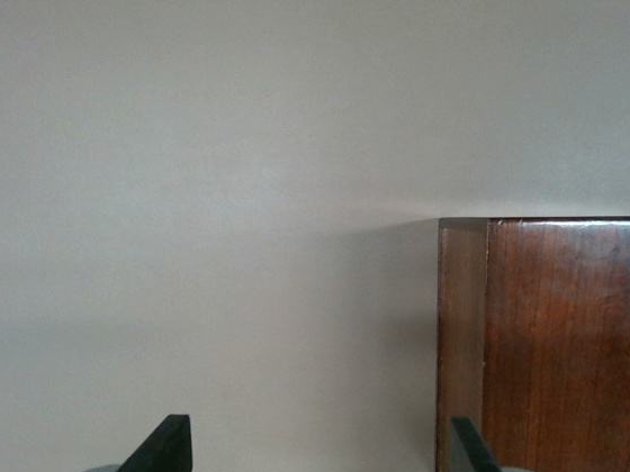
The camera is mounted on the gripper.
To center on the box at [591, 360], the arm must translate right.
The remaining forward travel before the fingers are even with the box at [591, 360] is 17.2 cm.
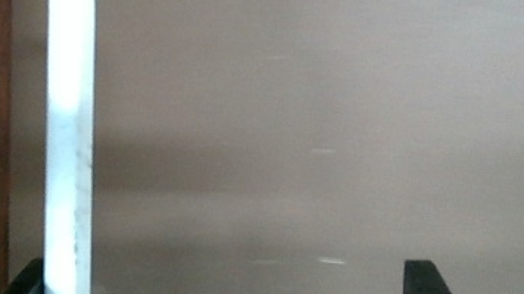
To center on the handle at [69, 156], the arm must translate left.
